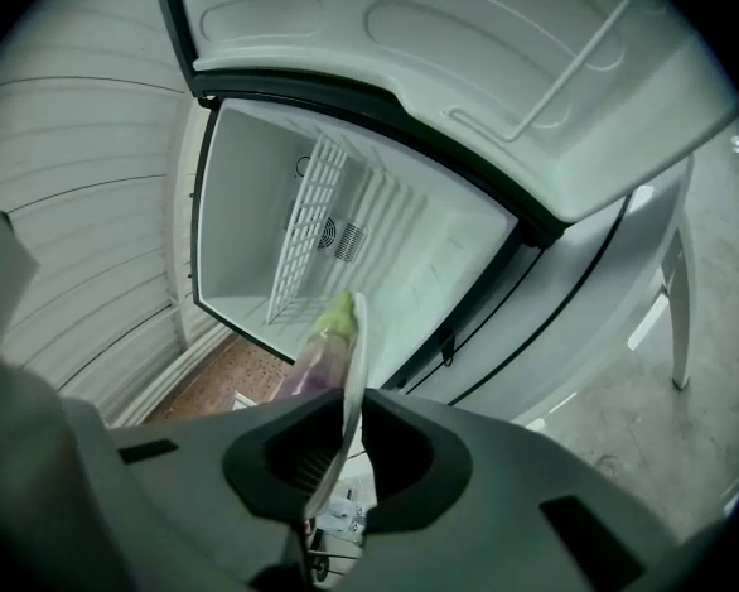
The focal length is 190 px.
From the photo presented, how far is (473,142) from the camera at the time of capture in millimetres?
86

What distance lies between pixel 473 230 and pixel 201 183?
0.425 m

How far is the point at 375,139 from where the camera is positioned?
0.176 metres

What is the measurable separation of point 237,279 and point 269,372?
3.032 m

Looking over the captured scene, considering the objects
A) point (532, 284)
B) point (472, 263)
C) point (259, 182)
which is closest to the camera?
point (532, 284)

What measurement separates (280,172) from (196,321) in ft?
9.927

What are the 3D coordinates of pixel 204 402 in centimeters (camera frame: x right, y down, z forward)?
(-227.2, 147.1, 189.4)

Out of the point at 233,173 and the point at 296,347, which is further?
the point at 296,347

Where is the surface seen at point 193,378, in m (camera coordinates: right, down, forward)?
(-2.578, 1.201, 2.021)

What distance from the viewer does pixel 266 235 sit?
1.408 feet

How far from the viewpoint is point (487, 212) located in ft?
0.669

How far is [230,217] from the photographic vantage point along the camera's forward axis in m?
0.300

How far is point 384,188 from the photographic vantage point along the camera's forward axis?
379mm

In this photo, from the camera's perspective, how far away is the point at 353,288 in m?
0.498

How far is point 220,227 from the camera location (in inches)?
11.37

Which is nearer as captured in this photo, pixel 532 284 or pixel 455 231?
pixel 532 284

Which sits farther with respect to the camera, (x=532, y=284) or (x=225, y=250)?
(x=225, y=250)

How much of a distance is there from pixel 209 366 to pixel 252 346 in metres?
0.812

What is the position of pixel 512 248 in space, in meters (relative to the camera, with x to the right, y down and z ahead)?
(0.173, -0.059, 0.200)

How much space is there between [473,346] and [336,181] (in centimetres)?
37.1

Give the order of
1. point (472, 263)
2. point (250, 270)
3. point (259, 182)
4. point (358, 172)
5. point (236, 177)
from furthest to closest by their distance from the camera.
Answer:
point (250, 270), point (358, 172), point (259, 182), point (236, 177), point (472, 263)

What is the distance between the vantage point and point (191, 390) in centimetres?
187.9

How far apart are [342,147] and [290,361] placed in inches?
15.52
